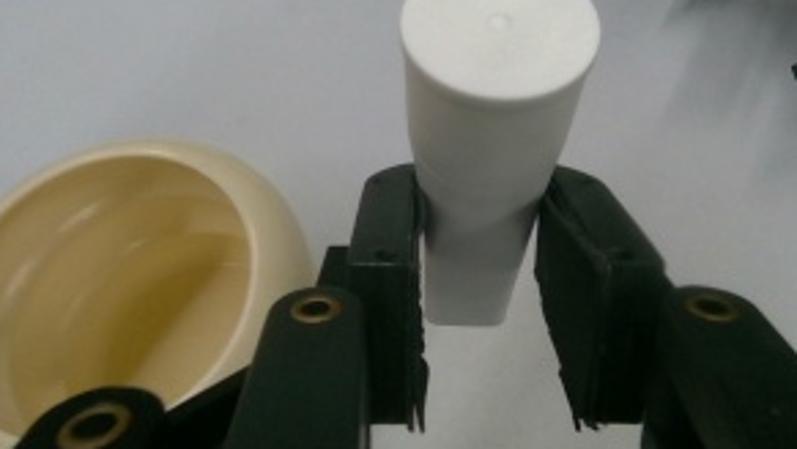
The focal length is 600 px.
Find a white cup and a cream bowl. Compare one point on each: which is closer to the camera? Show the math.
White cup: pixel (491, 113), depth: about 7.0 cm
Cream bowl: pixel (97, 275), depth: about 20.2 cm
Depths: 7.0 < 20.2
Closer: white cup
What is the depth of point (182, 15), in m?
0.33
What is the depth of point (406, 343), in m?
0.08
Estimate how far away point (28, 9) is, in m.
0.33
